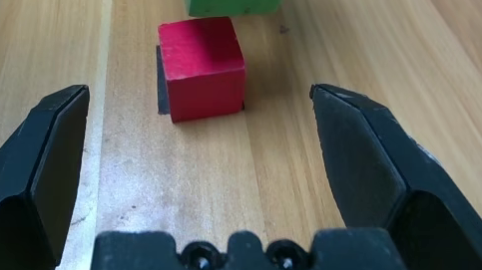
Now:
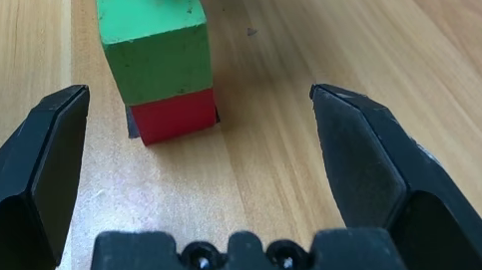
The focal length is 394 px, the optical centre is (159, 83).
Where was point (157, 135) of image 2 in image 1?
[185, 115]
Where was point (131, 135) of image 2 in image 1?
[160, 112]
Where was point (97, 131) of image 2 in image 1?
[129, 103]
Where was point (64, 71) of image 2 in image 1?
[102, 43]
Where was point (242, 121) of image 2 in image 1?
[266, 111]
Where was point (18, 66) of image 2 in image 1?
[59, 33]
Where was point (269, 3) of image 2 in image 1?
[304, 4]
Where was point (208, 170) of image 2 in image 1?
[229, 152]
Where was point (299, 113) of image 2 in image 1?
hidden
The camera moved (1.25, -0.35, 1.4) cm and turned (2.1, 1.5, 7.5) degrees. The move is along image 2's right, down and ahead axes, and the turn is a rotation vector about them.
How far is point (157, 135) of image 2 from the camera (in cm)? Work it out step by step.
Match in image 1: (185, 115)
Lens distortion: small
Without the rotation = (185, 115) rotated by (-2.1, -1.5, -7.5) degrees = (180, 126)
Parallax in x = 180 - 157 = 23 px
Pixels from centre = 180 - 159 = 21 px
Depth = (focal length · move right - pixels from centre · move ahead) / parallax = (394 · 1.25 - 21 · 1.4) / 23 = (492.5 - 29.4) / 23 = 463.1 / 23 = 20.1 cm
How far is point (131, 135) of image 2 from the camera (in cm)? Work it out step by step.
Match in image 1: (160, 112)
Lens distortion: small
Without the rotation = (160, 112) rotated by (-2.1, -1.5, -7.5) degrees = (154, 127)
Parallax in x = 154 - 131 = 23 px
Pixels from centre = 154 - 159 = -5 px
Depth = (focal length · move right - pixels from centre · move ahead) / parallax = (394 · 1.25 - (-5) · 1.4) / 23 = (492.5 - (-7)) / 23 = 499.5 / 23 = 21.7 cm
